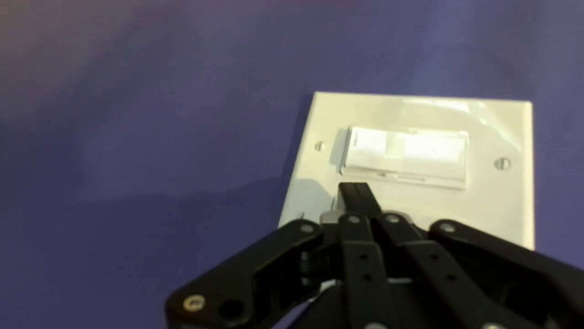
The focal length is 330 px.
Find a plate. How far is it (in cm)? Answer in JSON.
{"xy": [497, 201], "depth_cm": 16.8}
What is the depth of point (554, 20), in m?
0.213
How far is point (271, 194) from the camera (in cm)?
21.0
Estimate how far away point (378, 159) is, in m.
0.189
